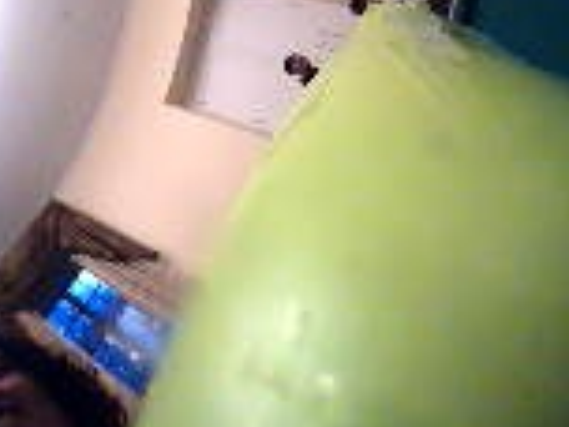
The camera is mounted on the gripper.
Taking depth into account, the spot at column 230, row 136 and the spot at column 200, row 121 are 0.38 m apart.
Along the camera's viewing axis, the spot at column 241, row 106 is 2.91 m out.
Along the camera's viewing axis, the spot at column 241, row 91 is 2.86 m out.
The z-distance from the camera to the spot at column 174, row 20 is 2.58 m.
Seen from the camera, the spot at column 230, row 136 lies at a depth of 2.81 m.
